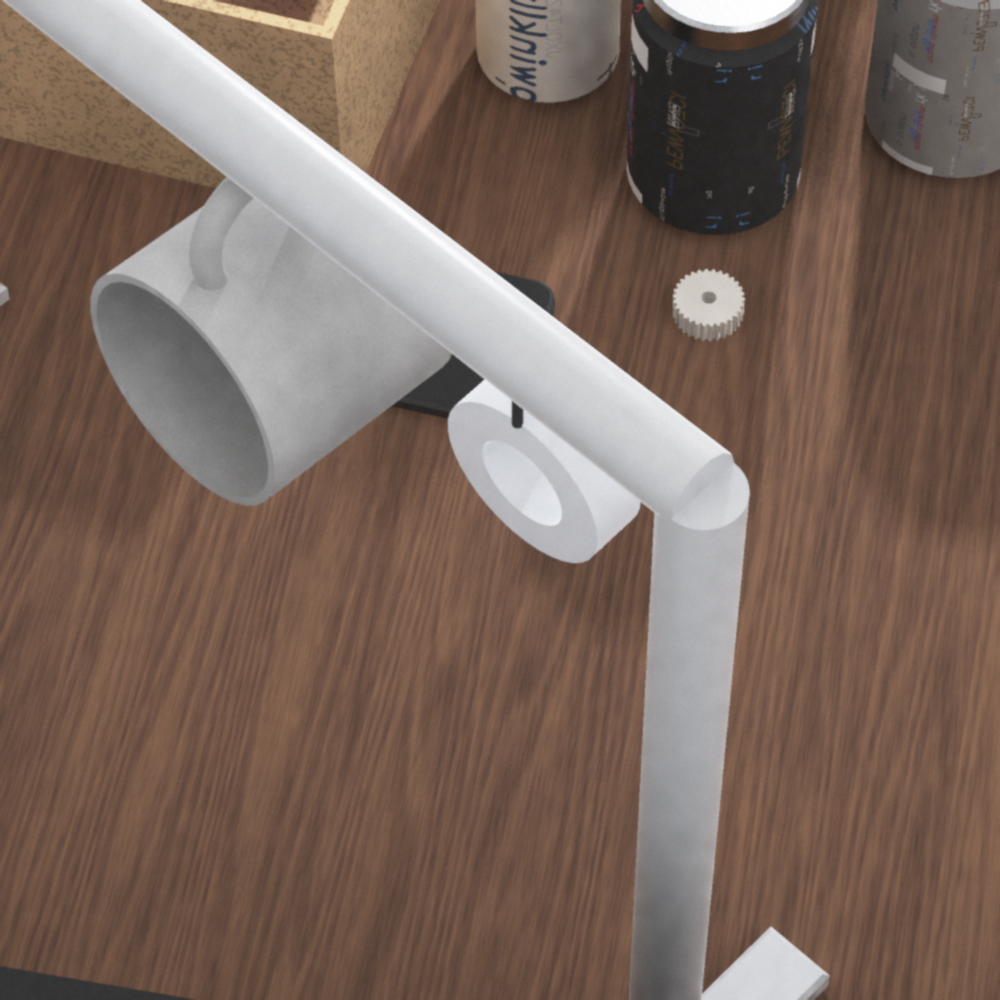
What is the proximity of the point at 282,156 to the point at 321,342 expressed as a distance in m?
0.078

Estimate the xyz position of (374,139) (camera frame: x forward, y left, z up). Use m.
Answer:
(1.492, 0.056, 0.162)

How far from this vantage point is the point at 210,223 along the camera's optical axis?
98.0 cm

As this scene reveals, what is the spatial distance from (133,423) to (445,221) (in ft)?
0.562

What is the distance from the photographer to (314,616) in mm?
1362

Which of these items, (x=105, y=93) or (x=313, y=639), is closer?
(x=313, y=639)

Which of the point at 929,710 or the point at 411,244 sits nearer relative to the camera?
the point at 411,244

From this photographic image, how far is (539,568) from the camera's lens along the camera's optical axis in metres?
1.374

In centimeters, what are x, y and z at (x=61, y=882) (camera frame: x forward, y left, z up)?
(129.5, 17.1, -14.9)

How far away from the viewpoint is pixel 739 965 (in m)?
1.260

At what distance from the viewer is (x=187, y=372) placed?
1.076 m

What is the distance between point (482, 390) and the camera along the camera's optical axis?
97.3 centimetres

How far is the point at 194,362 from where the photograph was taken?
107.8 centimetres

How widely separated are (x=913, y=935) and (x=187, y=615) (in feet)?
1.060

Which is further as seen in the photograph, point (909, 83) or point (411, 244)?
point (909, 83)

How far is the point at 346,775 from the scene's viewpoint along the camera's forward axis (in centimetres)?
132.1

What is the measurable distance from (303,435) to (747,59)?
42.2 centimetres
